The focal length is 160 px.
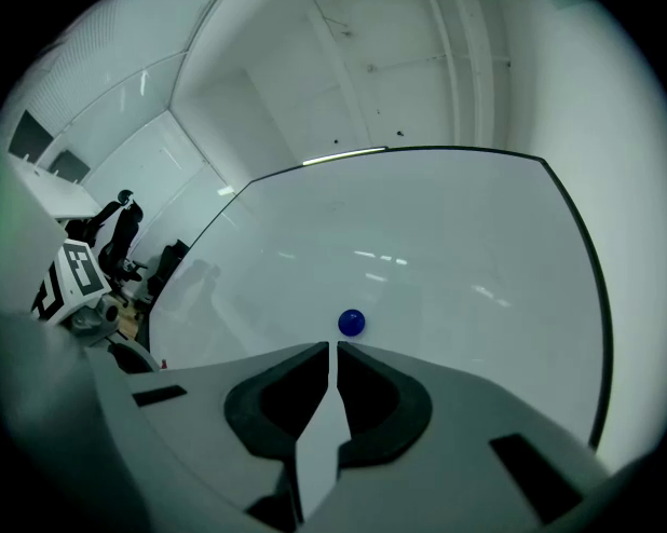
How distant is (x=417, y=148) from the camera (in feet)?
1.14

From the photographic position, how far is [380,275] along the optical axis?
19.5cm

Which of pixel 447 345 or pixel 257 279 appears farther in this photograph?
pixel 257 279

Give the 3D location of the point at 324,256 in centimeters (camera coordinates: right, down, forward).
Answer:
(-1.4, -1.6, 25.1)

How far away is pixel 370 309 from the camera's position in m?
0.18

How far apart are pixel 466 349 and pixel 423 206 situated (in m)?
0.21

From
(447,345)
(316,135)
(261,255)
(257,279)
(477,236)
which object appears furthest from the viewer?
(316,135)

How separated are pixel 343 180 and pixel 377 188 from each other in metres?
0.11

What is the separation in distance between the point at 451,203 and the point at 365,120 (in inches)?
96.80

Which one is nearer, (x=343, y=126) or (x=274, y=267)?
(x=274, y=267)

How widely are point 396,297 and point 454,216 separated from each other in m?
0.15

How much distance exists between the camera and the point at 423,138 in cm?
161.8

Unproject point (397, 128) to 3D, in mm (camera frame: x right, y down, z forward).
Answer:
(848, -1808, 1679)

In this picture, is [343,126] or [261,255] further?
[343,126]

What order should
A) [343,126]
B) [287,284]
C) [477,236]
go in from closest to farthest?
[477,236]
[287,284]
[343,126]

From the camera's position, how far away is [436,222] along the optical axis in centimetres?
20.4

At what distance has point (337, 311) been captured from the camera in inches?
7.48

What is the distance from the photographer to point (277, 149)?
276.8 centimetres

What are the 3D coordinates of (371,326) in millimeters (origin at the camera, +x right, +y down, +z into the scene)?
(40, 63, 164)

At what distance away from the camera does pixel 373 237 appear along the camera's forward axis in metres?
0.23

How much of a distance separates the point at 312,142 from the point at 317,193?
2948 millimetres

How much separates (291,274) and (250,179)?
3230mm

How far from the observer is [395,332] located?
0.15m
